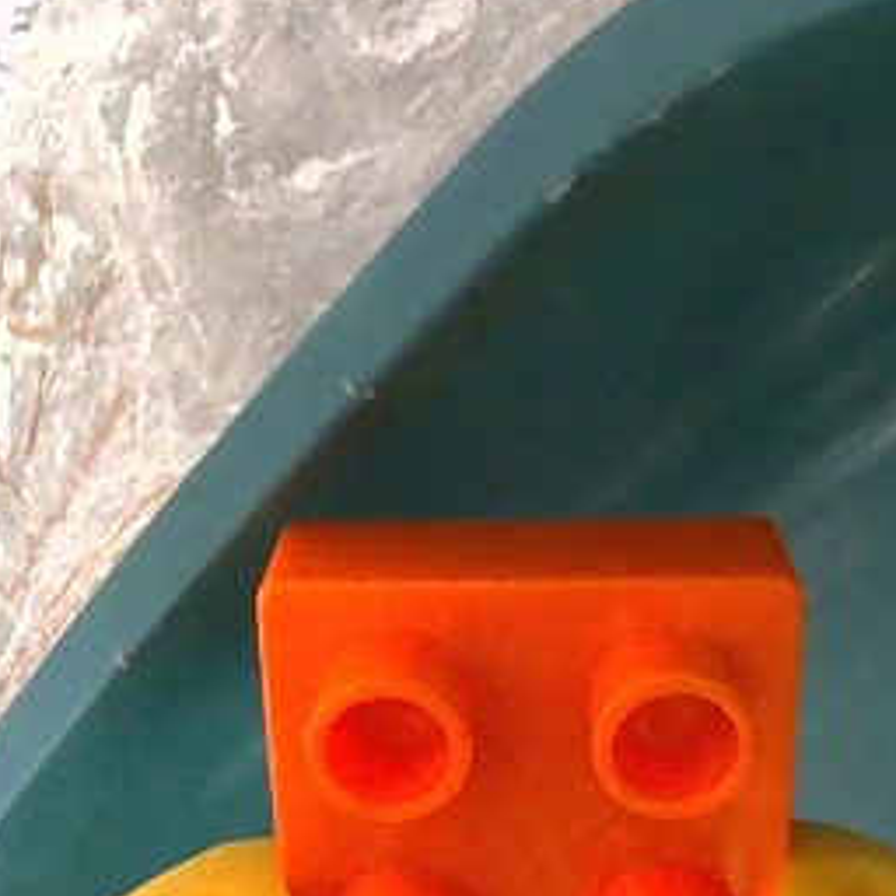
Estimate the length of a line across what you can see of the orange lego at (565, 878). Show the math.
Actual span ~ 3.0 cm
Edges: (285, 878), (778, 878)
Apparent span = 778 - 285 = 493 px
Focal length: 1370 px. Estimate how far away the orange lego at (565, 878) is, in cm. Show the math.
Depth = focal length * actual span / apparent span = 1370 * 3.0 / 493 = 8.3 cm
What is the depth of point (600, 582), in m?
0.077
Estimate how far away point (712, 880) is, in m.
0.081
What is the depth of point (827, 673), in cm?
12.8
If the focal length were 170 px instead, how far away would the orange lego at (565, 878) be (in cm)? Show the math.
Depth = focal length * actual span / apparent span = 170 * 3.0 / 493 = 1.0 cm
